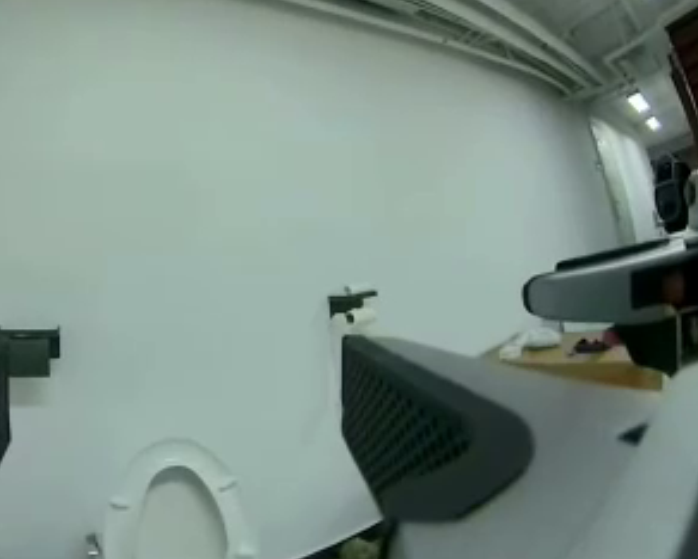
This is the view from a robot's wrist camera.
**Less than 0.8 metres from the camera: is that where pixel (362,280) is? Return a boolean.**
false

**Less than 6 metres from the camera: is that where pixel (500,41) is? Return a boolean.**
true

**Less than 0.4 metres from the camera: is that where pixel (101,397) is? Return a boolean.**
false

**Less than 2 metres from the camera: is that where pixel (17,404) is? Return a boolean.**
true

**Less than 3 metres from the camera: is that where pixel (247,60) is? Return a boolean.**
true

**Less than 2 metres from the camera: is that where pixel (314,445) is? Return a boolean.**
true

